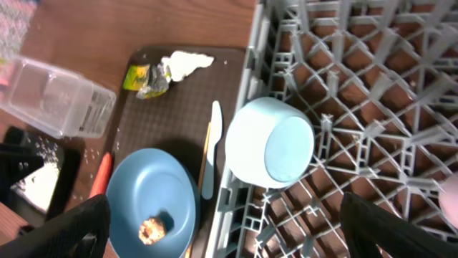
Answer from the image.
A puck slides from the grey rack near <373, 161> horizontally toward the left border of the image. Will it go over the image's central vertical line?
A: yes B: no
A

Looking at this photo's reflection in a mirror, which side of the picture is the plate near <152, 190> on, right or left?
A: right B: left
A

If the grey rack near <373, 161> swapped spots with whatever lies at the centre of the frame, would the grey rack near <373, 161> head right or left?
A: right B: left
B

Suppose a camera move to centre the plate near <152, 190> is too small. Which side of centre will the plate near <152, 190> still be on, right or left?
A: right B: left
B

